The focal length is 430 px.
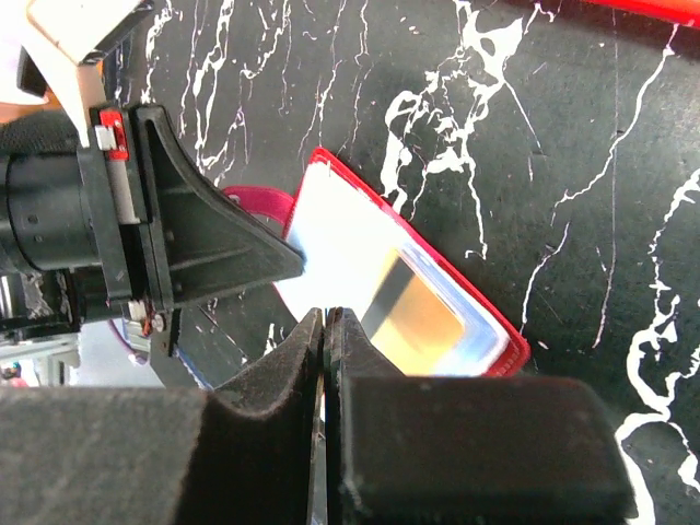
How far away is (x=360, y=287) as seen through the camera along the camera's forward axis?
233mm

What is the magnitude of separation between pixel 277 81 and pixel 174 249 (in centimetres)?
13.2

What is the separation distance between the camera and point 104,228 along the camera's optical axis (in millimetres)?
189

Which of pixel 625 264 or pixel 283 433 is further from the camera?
pixel 625 264

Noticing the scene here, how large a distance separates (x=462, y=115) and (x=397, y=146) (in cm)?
3.7

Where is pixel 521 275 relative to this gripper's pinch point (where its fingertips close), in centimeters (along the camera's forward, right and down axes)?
(2.9, 7.9, -1.3)

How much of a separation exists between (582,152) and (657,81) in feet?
0.098

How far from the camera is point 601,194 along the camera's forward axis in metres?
0.154

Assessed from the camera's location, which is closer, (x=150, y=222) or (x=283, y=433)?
(x=283, y=433)

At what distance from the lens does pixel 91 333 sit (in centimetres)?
66.1

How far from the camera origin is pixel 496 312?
0.182m

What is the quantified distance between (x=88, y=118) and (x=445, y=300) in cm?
17.2

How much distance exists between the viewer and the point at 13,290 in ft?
1.220

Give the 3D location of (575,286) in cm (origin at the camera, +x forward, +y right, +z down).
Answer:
(16.3, 8.6, 0.7)

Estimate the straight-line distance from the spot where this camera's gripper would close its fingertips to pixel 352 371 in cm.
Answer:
6.2

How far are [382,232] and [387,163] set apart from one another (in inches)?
1.39

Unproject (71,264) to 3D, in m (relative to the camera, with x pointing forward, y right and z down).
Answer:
(0.207, -0.135, -0.001)

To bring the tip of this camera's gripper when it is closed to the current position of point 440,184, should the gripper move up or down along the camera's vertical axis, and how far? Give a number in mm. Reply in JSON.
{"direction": "up", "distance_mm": 55}

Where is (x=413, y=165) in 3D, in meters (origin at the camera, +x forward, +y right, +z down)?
(0.210, 0.031, -0.049)

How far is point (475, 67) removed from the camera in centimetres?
18.2

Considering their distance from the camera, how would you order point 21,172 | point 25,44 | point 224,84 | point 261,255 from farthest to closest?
1. point 224,84
2. point 261,255
3. point 21,172
4. point 25,44

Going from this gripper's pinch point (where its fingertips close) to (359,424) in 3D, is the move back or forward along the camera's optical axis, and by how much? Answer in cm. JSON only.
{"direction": "back", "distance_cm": 10.9}

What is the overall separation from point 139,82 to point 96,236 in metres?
0.315

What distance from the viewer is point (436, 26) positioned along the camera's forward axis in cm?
19.3

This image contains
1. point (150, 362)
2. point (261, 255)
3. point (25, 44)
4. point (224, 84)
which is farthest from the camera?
point (150, 362)

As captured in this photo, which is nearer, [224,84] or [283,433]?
[283,433]

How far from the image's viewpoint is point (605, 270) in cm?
15.6
